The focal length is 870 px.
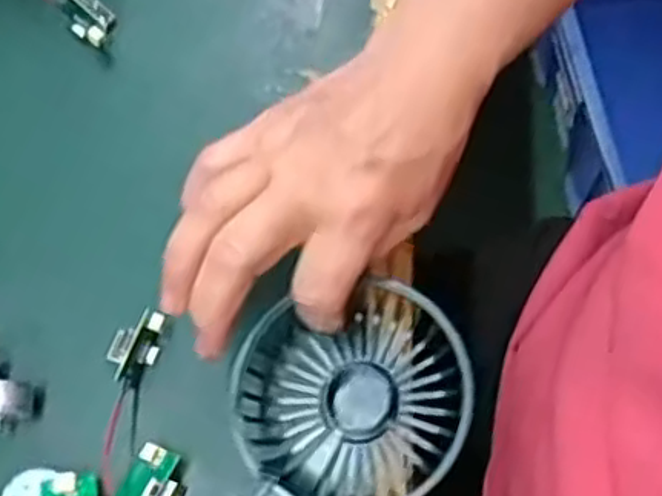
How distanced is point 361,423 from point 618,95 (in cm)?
77.2

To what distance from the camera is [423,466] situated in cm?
34.4

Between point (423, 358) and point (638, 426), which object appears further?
point (423, 358)

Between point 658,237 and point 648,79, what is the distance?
74.4 cm

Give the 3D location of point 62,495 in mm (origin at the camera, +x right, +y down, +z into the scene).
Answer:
(-99, 92, 346)

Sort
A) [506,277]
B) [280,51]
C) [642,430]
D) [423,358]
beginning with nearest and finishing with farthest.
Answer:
[642,430] → [423,358] → [280,51] → [506,277]

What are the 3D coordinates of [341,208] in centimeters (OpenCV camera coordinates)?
(0.4, -1.4, 30.4)

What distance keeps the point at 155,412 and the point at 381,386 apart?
0.301ft

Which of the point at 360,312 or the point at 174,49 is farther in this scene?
the point at 174,49

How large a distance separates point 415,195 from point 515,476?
19.8 centimetres

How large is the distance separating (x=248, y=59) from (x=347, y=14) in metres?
0.05

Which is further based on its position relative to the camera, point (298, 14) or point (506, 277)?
point (506, 277)

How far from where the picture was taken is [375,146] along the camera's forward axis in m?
0.31

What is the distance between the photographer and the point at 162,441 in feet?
1.20

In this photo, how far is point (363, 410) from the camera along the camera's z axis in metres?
0.35

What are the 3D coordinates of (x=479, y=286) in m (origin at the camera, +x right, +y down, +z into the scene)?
(0.097, 0.025, 0.563)

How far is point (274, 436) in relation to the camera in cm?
35.6

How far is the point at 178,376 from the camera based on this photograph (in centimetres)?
37.2

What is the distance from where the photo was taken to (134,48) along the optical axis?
1.382ft

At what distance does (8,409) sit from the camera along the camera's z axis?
35.8 centimetres

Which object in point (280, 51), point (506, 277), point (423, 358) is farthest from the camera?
point (506, 277)

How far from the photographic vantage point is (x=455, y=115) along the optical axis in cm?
32.3

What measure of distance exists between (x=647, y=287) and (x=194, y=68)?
23.2 centimetres
